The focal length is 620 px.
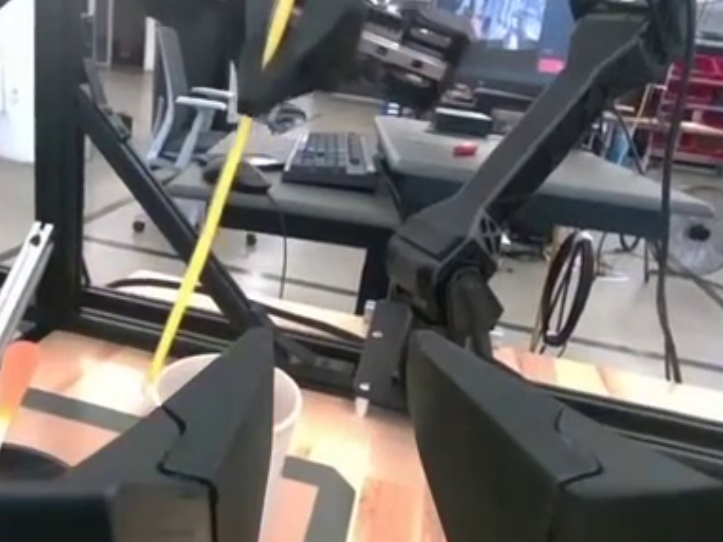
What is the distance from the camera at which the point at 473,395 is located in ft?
0.266

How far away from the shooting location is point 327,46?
0.310 m

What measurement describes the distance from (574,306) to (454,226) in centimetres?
92.5

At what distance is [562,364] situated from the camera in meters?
0.685

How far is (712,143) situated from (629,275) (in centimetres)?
180.1

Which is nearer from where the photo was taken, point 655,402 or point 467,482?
point 467,482

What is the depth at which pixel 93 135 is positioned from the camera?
0.515 m

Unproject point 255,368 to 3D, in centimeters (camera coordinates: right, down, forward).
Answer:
(-1.5, 1.4, 8.7)

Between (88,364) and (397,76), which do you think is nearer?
(397,76)

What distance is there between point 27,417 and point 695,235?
13.602ft

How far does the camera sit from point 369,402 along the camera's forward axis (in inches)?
21.29

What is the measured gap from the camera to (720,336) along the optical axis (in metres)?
3.179

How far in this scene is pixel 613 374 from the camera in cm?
68.3

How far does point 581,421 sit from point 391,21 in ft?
0.972

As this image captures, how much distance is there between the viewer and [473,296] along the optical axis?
53.4 cm

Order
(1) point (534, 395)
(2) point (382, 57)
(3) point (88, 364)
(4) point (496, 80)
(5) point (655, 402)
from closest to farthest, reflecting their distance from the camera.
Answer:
1. (1) point (534, 395)
2. (2) point (382, 57)
3. (3) point (88, 364)
4. (5) point (655, 402)
5. (4) point (496, 80)

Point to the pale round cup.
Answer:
[285, 406]

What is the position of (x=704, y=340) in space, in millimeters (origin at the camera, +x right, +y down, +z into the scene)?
(1583, 319, 3098)
